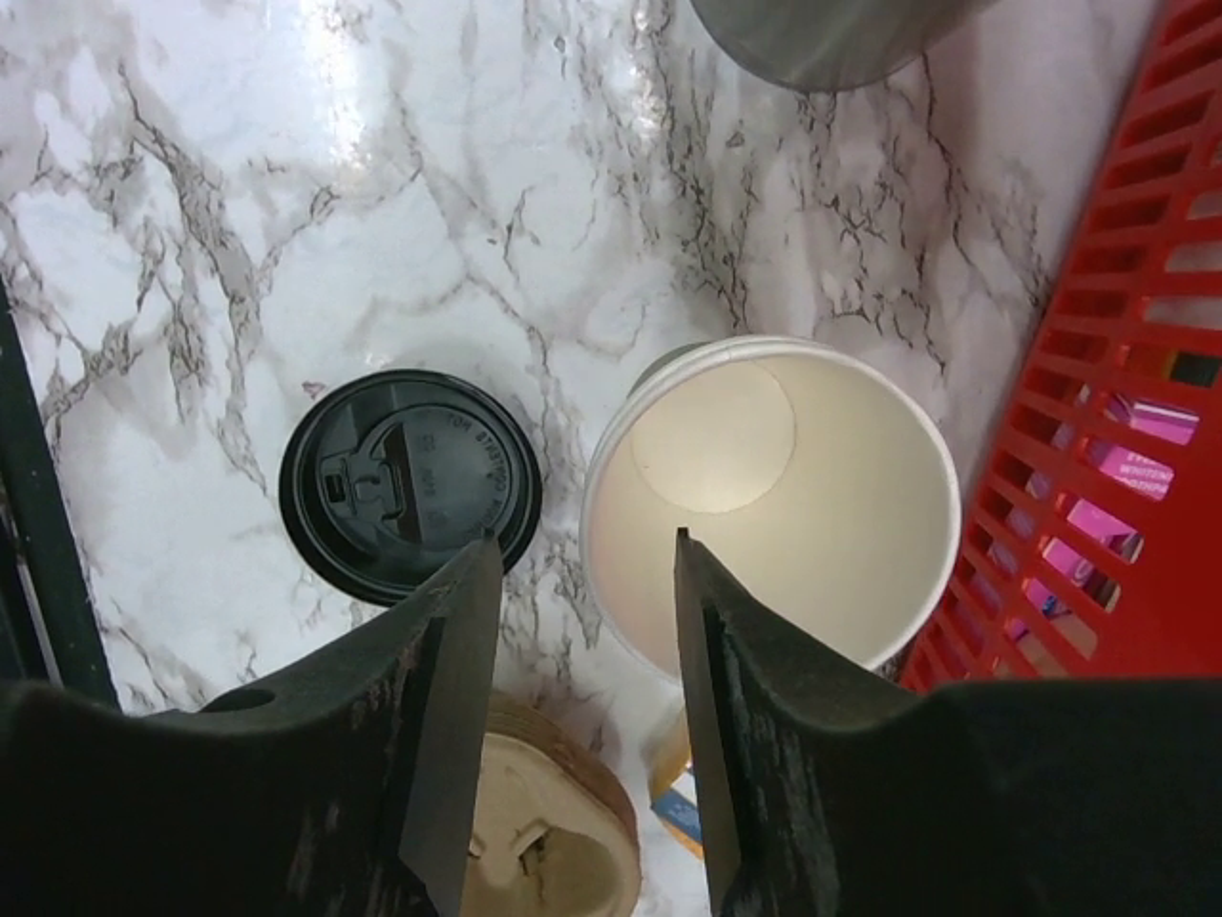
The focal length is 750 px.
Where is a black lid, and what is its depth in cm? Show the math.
Location: (405, 463)
Opposite edges: (285, 517), (527, 447)
Size in the image = √((527 - 285)² + (517 - 447)²) = 252 px
Real size ≈ 9.1 cm
Depth = focal length · real size / size in the image = 750 · 9.1 / 252 = 27.1 cm
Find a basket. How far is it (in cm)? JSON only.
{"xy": [1089, 572], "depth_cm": 21.8}
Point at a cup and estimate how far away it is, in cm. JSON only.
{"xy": [778, 447], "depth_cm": 27.9}
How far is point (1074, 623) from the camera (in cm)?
21.8
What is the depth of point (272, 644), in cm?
31.8
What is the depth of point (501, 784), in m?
0.304
